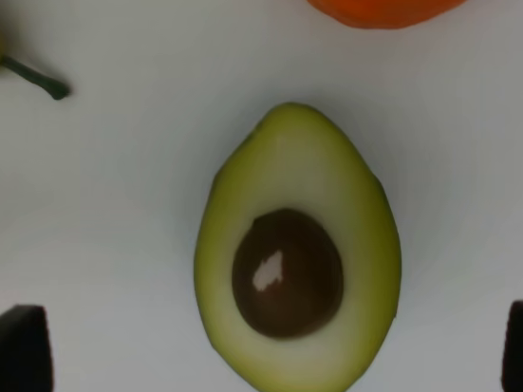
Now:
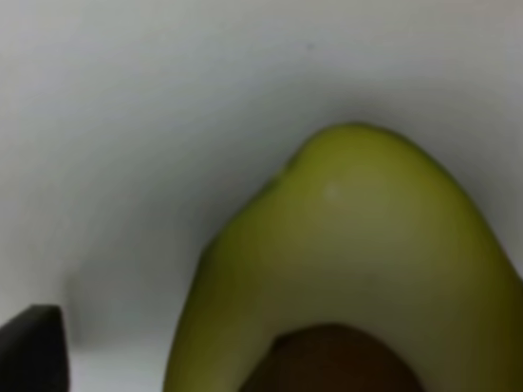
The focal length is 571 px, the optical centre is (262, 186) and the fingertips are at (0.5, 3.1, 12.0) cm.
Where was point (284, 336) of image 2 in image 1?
[259, 218]
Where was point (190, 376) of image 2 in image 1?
[208, 247]
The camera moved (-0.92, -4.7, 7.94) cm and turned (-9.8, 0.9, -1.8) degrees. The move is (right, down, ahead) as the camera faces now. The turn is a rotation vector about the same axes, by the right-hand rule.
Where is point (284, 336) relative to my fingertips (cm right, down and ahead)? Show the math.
In image 1: (259, 218)
Lens distortion: small
Corrected for the turn = (259, 218) rotated by (9.8, -0.9, 1.8) degrees = (251, 120)
Shift in y = 120 − 336 = -216 px
Pixels from centre = 120 − 186 = -66 px
Depth = (focal length × move down − pixels from centre × move ahead) ÷ shift = (571 × (-4.7) − (-66) × 7.94) ÷ (-216) = (-2683.7 − (-524.04)) ÷ (-216) = -2159.66 ÷ (-216) = 10.0 cm
Right of the camera = (x − centre x) × depth ÷ focal length = (284 − 262) × 10.0 ÷ 571 = 0.4 cm
Down from the camera = (y − centre y) × depth ÷ focal length = (336 − 186) × 10.0 ÷ 571 = 2.6 cm
From the fingertips = (right, down, depth) − fingertips = (0.4, 2.6, 10.0) − (0.5, 3.1, 12.0) = (-0.1, -0.5, -2.0) cm
Would the fingertips close on that exact spot? maybe
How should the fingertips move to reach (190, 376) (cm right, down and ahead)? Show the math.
In image 1: (208, 247)
Lens distortion: small
Corrected for the turn = (208, 247) rotated by (9.8, -0.9, 1.8) degrees = (199, 147)
Shift in y = 147 − 376 = -229 px
Pixels from centre = 147 − 186 = -39 px
Depth = (focal length × move down − pixels from centre × move ahead) ÷ shift = (571 × (-4.7) − (-39) × 7.94) ÷ (-229) = (-2683.7 − (-309.66)) ÷ (-229) = -2374.04 ÷ (-229) = 10.4 cm
Right of the camera = (x − centre x) × depth ÷ focal length = (190 − 262) × 10.4 ÷ 571 = -1.3 cm
Down from the camera = (y − centre y) × depth ÷ focal length = (376 − 186) × 10.4 ÷ 571 = 3.5 cm
From the fingertips = (right, down, depth) − fingertips = (-1.3, 3.5, 10.4) − (0.5, 3.1, 12.0) = (-1.8, 0.4, -1.6) cm
Would the fingertips close on that exact spot? yes
